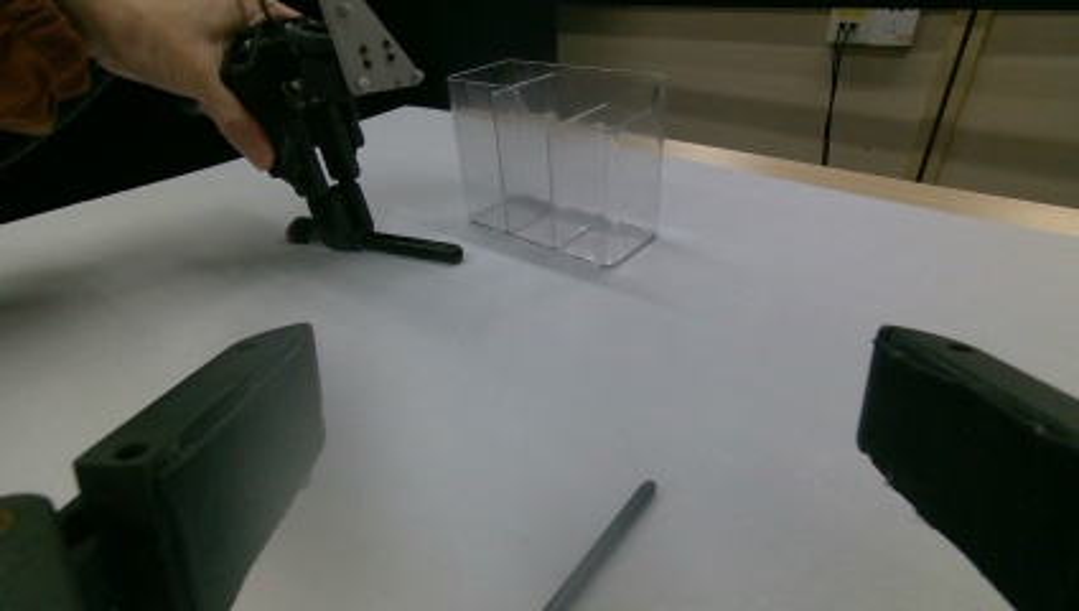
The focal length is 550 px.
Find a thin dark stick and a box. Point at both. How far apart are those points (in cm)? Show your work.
Thin dark stick: pixel (632, 512), depth ≈ 19.2 cm
Box: pixel (556, 123), depth ≈ 30.3 cm
Offset across the image ≈ 17.3 cm
Depth offset = 30.3 − 19.2 = 11.1 cm
Total distance = √(offset across the image² + depth offset²) = √(17.3² + 11.1²) = 20.6 cm
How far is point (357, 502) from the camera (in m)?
0.205
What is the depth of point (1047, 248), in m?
0.316
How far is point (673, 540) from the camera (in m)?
0.183
